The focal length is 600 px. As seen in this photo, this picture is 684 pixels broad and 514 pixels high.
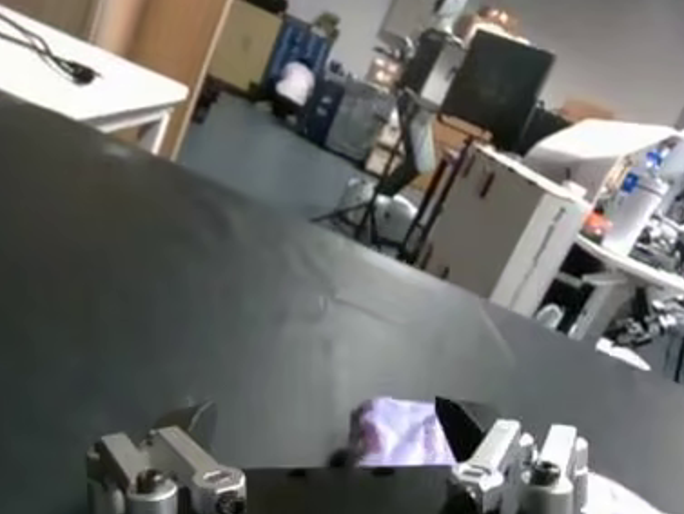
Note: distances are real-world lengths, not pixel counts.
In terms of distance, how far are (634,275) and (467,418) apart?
139.1 centimetres

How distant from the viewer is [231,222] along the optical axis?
0.518m

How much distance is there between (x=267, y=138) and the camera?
546.7 cm

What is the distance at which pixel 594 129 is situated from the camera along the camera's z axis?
286.8cm

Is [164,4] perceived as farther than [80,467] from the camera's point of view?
Yes

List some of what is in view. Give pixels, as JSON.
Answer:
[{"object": "lavender shirt", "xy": [400, 427]}]

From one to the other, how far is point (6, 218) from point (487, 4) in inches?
305.75

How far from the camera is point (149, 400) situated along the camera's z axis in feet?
0.866

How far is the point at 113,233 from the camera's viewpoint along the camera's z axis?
15.83 inches

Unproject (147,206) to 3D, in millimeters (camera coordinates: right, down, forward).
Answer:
(-157, -41, 472)

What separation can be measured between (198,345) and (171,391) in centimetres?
4.8

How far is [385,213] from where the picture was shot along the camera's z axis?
3.820 metres

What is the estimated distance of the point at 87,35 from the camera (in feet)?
5.675

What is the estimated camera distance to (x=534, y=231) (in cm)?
131.5

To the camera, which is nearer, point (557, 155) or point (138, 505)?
point (138, 505)

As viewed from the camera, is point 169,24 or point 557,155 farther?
point 557,155

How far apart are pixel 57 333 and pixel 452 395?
0.249 metres

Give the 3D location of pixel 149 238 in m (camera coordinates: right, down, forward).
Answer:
(-0.139, -0.013, 0.420)
